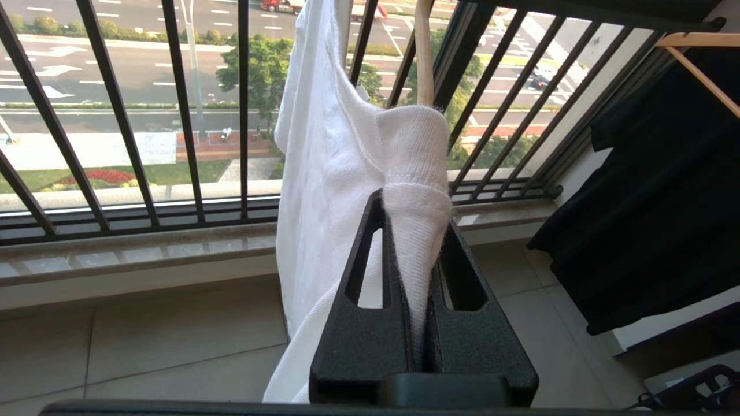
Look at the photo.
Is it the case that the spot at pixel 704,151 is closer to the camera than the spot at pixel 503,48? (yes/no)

Yes.

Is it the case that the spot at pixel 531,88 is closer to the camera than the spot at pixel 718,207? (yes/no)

No.

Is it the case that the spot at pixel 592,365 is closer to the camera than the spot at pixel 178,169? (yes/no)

No.

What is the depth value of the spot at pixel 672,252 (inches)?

That's 32.4 inches.

